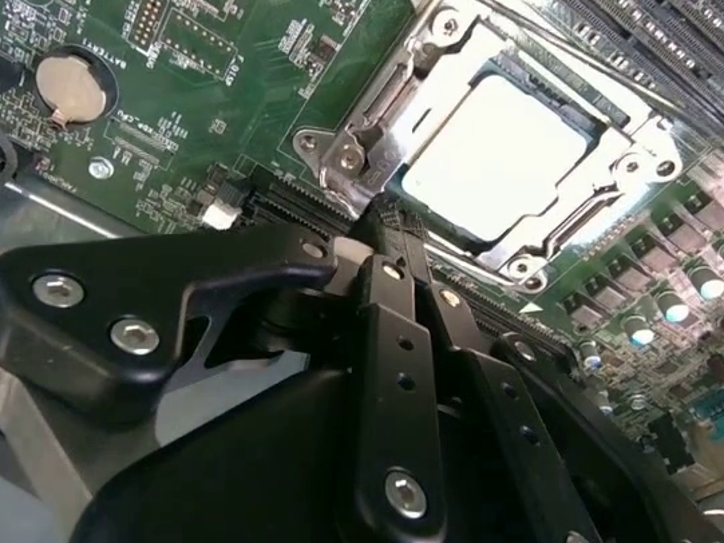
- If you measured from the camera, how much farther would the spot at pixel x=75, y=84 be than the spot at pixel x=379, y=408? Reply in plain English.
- Approximately 7.4 cm.
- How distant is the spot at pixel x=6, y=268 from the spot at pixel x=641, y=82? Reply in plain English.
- Approximately 15.6 cm.
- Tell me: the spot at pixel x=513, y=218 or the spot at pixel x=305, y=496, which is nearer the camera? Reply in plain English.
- the spot at pixel x=305, y=496
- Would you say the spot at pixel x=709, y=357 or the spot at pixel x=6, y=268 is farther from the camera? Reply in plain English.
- I think the spot at pixel x=709, y=357.
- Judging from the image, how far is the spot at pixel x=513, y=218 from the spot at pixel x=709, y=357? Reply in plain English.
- Around 11.1 cm, point to point.
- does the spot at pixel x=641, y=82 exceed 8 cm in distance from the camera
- yes
